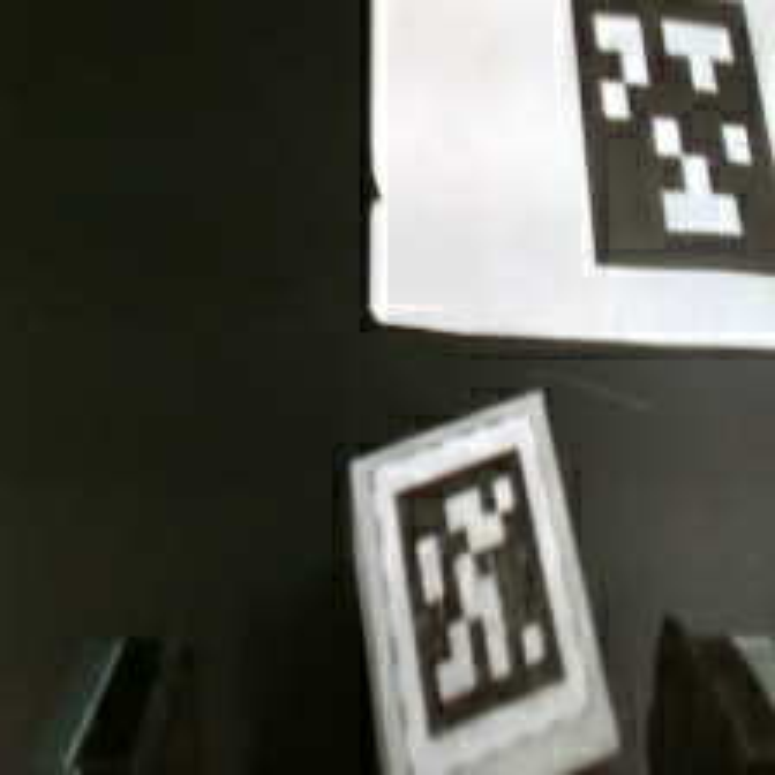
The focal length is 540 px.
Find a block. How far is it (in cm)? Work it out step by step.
Position in the image: (482, 648)
Opposite edges: (366, 623), (579, 577)
Size in pixels = sqrt((579 - 366)^2 + (623 - 577)^2) = 218 px
Physical size ≈ 3.1 cm
Distance = focal length * physical size / size in pixels = 540 * 3.1 / 218 = 7.7 cm
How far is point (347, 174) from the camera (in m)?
0.128
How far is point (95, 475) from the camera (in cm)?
10.9
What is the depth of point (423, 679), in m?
0.074
